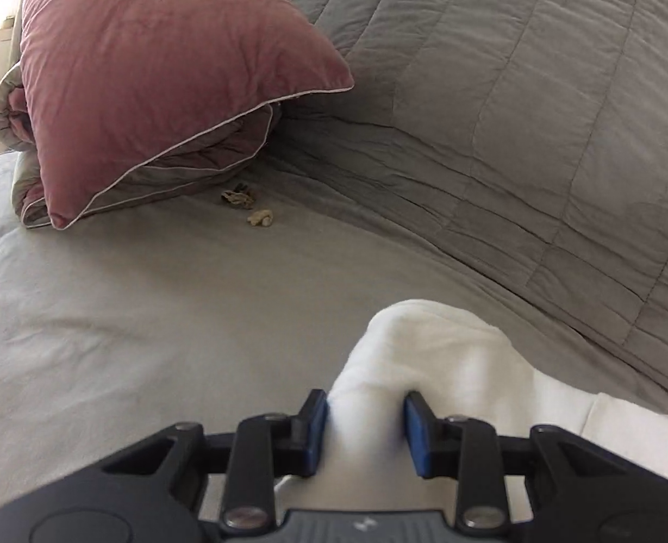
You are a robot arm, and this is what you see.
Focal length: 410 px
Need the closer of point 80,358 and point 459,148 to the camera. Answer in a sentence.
Point 80,358 is closest.
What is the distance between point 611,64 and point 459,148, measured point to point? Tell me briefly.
Roughly 9.4 in in a straight line.
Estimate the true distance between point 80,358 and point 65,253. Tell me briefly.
8.6 in or so.
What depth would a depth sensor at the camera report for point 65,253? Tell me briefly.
Close to 17.3 in.
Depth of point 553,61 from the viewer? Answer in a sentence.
It's 16.2 in away.
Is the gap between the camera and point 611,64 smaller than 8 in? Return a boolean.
False
